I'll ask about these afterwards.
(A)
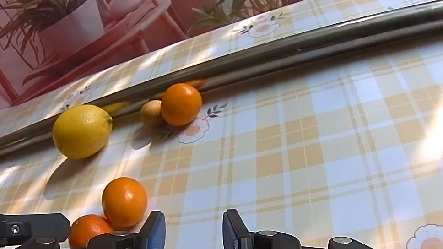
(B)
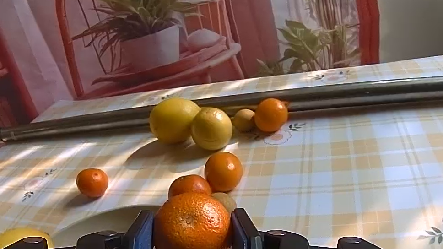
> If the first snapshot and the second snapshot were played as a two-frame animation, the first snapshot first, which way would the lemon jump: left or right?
Right.
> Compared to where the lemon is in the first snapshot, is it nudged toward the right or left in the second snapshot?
Right.
